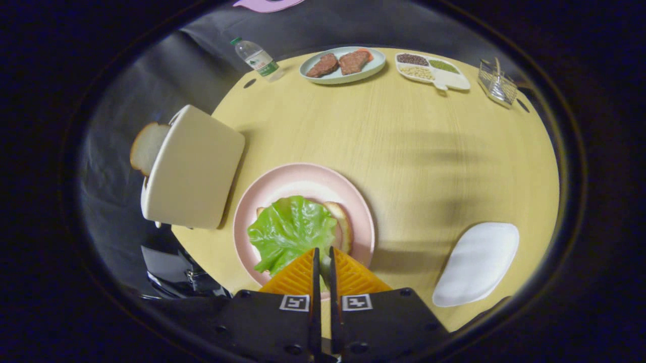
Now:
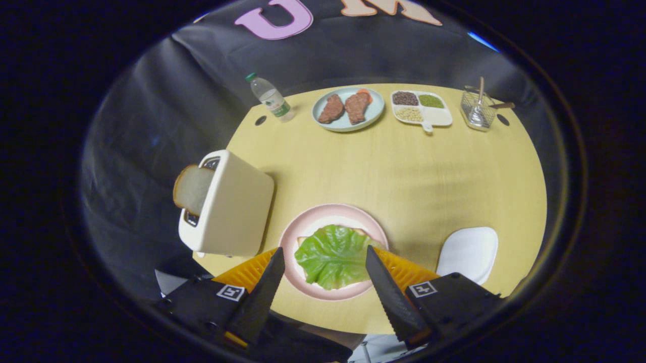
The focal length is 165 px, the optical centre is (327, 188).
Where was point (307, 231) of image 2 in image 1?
[269, 200]
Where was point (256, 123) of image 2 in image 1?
[245, 86]
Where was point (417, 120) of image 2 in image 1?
[427, 78]
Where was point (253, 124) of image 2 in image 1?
[241, 88]
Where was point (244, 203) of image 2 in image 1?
[200, 164]
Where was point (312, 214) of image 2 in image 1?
[279, 176]
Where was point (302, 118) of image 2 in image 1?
[290, 76]
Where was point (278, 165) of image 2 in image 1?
[255, 123]
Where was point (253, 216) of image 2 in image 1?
[212, 181]
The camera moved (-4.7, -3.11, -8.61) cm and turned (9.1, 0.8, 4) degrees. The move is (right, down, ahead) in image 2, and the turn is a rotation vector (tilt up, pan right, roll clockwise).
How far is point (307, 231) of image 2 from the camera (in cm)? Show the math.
Match in image 1: (269, 200)
Lens distortion: too large to triangulate
Depth ≈ 31.3 cm
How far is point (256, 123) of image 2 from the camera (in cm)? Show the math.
Match in image 1: (245, 86)
Lens distortion: too large to triangulate
Depth ≈ 57.9 cm
